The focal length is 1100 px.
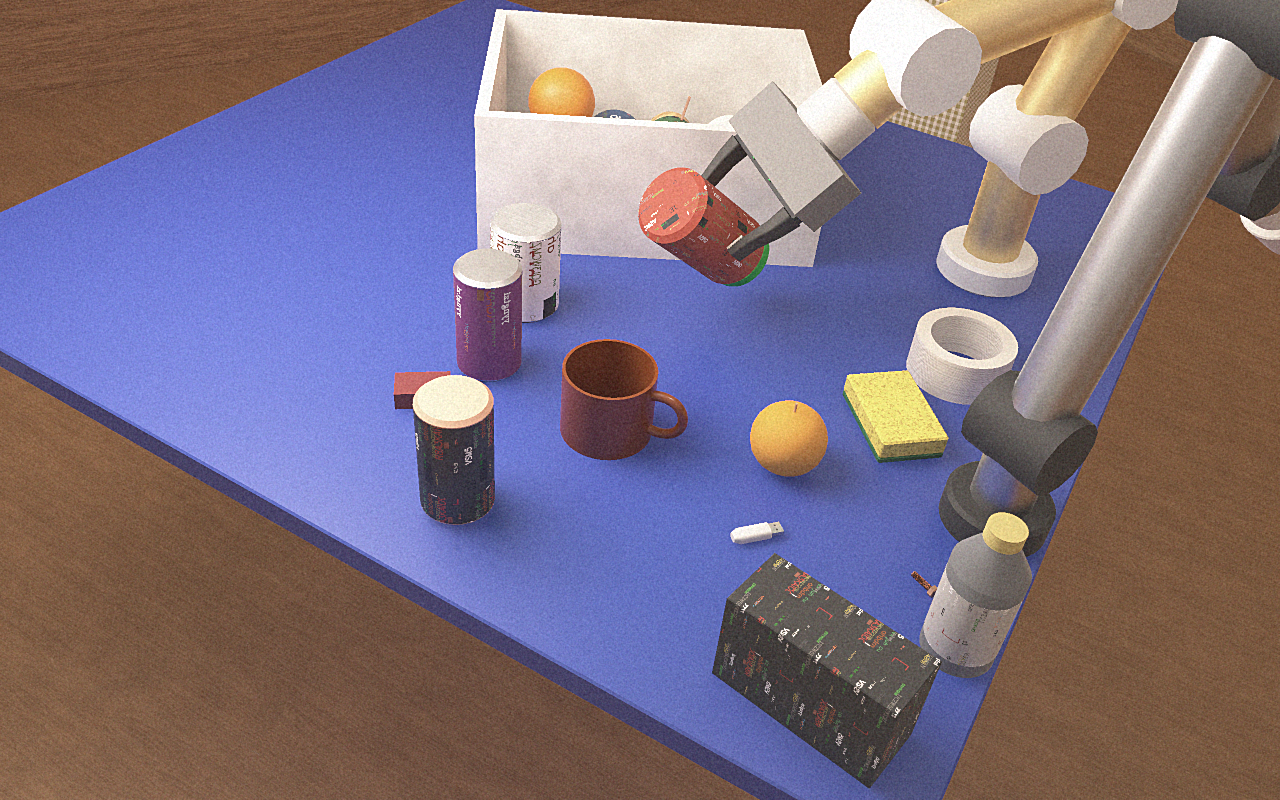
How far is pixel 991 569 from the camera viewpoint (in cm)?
81.2

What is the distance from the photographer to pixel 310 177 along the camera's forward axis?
138.7cm

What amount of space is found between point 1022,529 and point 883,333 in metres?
0.45

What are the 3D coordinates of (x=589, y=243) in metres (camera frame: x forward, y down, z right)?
(1.291, -0.184, -0.059)

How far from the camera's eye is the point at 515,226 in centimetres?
113.2

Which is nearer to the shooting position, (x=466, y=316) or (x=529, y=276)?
(x=466, y=316)

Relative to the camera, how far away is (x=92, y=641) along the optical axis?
1728mm

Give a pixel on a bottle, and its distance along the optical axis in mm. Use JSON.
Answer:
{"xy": [978, 598], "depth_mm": 820}

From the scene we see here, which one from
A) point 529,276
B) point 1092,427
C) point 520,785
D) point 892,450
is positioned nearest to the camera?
point 1092,427

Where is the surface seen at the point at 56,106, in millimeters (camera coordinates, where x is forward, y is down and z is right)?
(3028, -810, -1610)

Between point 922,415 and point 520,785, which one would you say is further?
point 520,785

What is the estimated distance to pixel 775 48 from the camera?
143.7 cm

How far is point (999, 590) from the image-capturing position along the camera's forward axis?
0.81m

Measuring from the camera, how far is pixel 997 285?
1.28 meters

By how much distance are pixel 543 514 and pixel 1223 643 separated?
4.811ft

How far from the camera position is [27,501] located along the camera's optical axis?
1.94 meters

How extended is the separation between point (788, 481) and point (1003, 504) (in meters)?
0.19

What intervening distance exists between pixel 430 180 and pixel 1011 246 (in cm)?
71.9
